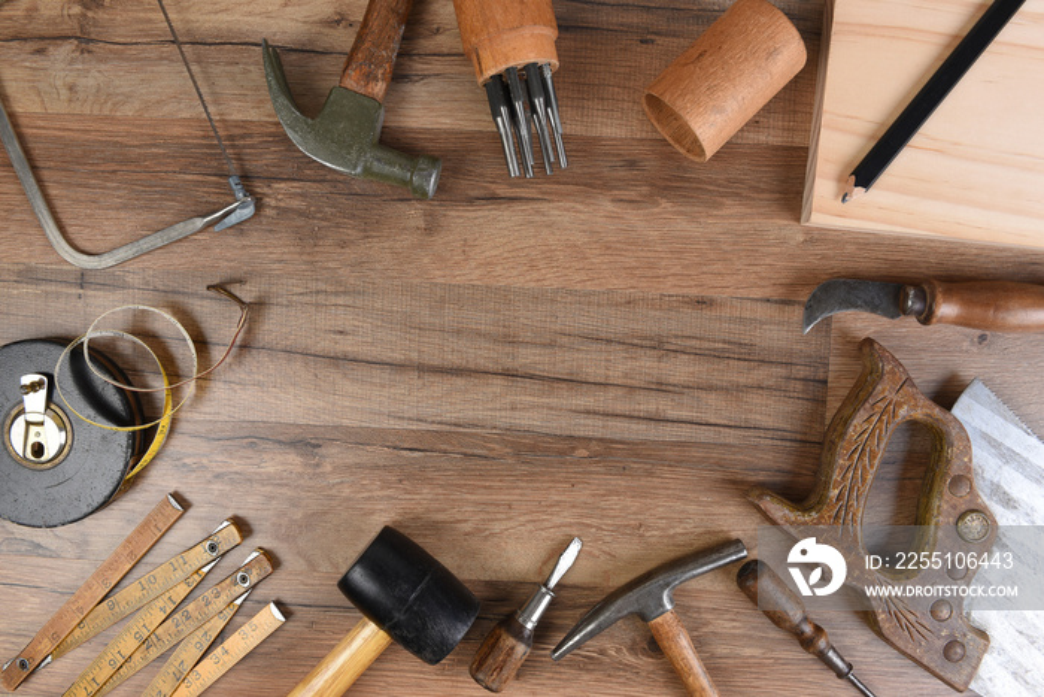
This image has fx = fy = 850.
the depth at the wooden tool handle at (782, 606) (meters)? Answer in a sentence. Its depth is about 0.529 m.
the depth at the hammer head at (648, 593) (meters)? Answer in a sentence. It's about 0.532 m away.
I'd like the distance from the camera to the surface at (54, 412). Measure in meters. Answer in a sentence. It's about 0.551 m away.
